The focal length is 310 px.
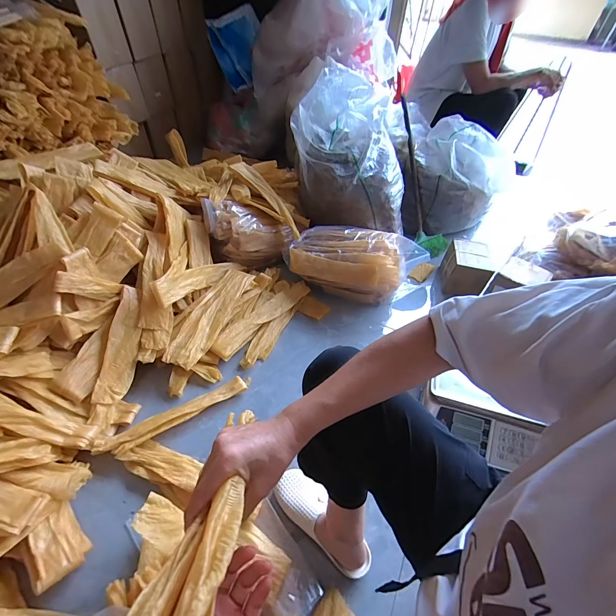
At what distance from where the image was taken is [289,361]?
3.074 ft

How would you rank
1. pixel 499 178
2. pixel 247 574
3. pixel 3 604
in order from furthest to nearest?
pixel 499 178 > pixel 3 604 > pixel 247 574

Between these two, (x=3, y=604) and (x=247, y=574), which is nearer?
(x=247, y=574)

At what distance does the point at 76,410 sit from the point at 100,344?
164 mm

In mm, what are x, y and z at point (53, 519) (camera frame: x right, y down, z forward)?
(-505, 418, 620)

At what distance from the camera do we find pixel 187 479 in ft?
2.261

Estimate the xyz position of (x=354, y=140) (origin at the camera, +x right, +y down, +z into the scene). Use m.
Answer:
(0.167, -0.602, 1.124)

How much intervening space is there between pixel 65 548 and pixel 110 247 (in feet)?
2.212

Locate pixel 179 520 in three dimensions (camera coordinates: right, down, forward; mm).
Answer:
(-243, 401, 591)

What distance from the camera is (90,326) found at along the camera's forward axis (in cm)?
80.5

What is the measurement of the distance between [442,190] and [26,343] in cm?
141.3

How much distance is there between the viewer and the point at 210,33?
1.816 metres

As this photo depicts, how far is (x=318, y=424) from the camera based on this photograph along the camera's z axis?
1.151ft

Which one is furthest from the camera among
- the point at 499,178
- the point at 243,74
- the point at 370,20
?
the point at 243,74

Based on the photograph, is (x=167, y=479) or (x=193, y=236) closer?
(x=167, y=479)

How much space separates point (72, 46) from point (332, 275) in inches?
47.04

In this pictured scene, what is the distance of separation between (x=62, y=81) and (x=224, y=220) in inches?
27.73

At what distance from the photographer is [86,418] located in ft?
2.464

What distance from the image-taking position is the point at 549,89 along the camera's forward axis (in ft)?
4.227

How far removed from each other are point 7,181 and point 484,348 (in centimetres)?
116.1

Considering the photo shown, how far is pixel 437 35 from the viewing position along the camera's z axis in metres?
1.184

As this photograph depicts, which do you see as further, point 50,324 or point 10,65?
point 10,65

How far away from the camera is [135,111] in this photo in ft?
5.100
